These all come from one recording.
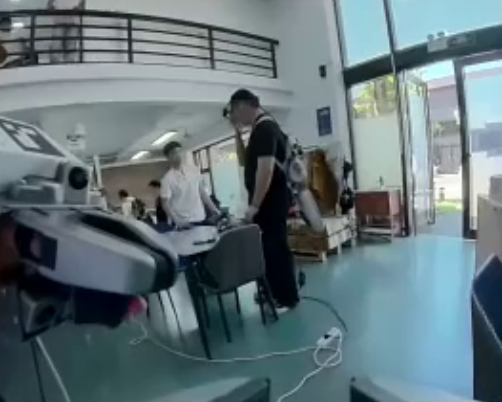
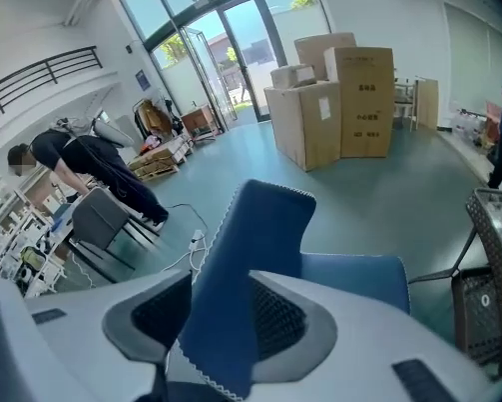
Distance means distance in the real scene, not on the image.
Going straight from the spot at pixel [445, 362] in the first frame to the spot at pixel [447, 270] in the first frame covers 161cm.
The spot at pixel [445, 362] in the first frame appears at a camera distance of 125cm.
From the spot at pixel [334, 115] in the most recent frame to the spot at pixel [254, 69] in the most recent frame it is 226cm.
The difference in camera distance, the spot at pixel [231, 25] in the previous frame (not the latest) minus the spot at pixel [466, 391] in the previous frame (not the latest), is 392cm.
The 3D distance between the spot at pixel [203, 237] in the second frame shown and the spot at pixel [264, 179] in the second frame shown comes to 92cm.
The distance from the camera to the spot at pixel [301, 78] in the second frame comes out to 114cm.
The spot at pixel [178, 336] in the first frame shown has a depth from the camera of 222cm.
